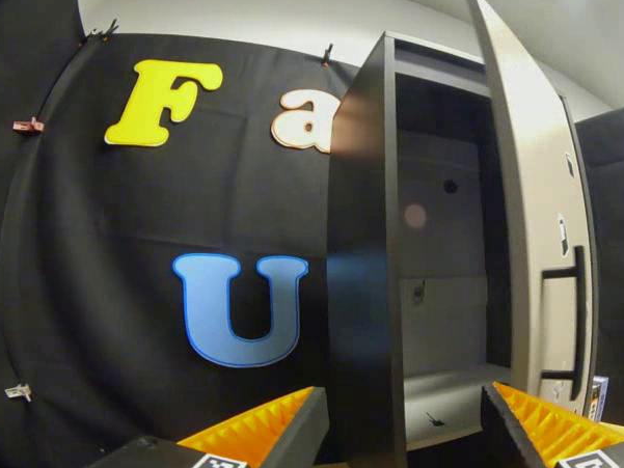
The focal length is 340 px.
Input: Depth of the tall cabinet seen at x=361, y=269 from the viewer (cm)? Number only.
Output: 42.5
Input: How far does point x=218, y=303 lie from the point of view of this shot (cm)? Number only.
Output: 73.5
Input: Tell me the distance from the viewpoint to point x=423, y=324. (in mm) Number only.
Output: 643
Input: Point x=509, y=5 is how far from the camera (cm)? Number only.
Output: 124.0
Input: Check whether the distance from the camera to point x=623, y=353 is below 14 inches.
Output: No
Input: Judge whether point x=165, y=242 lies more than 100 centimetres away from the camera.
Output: No
